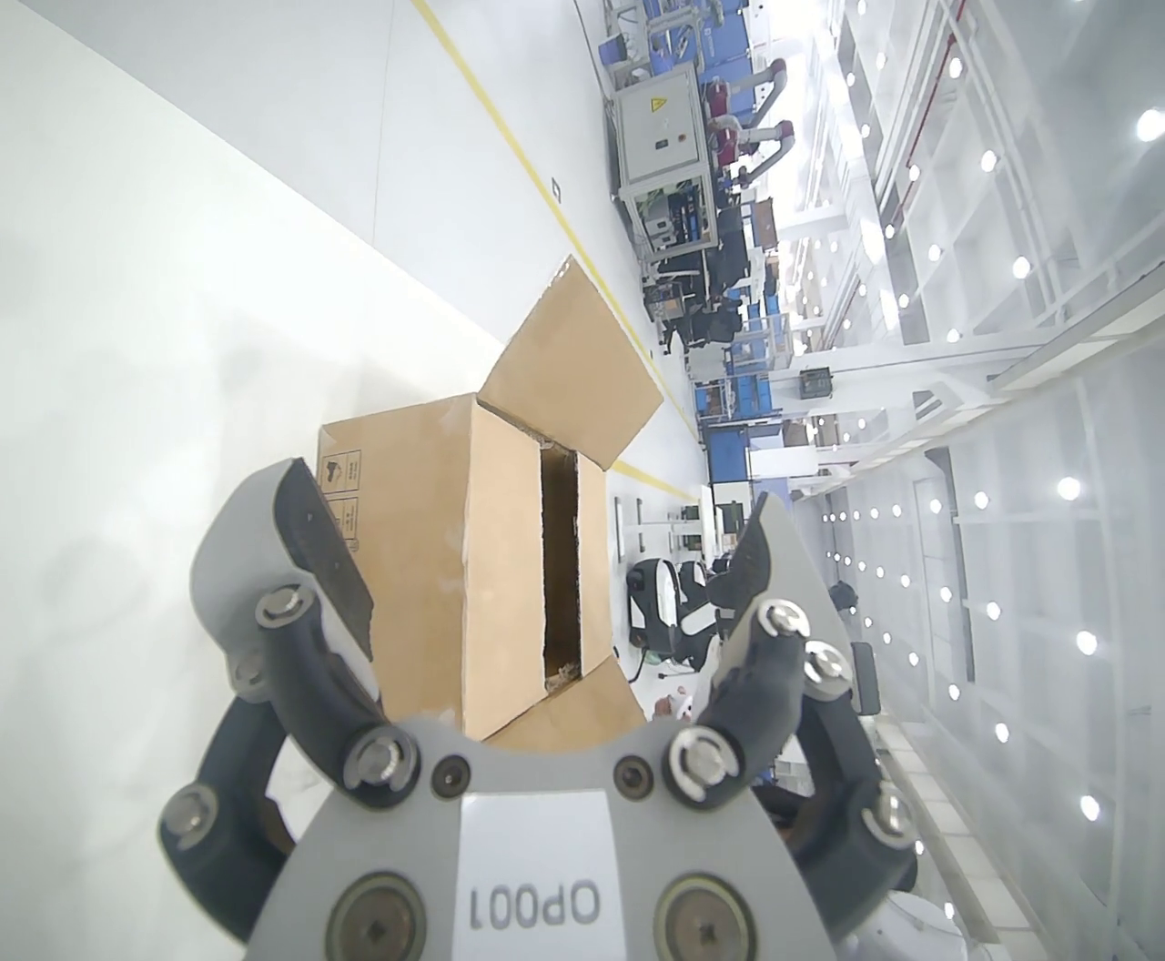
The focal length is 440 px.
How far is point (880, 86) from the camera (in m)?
4.981
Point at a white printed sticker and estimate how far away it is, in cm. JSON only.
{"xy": [540, 892], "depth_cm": 4.7}
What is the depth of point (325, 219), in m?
0.394
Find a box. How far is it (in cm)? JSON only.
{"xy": [471, 509], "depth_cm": 29.4}
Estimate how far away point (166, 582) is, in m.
0.259
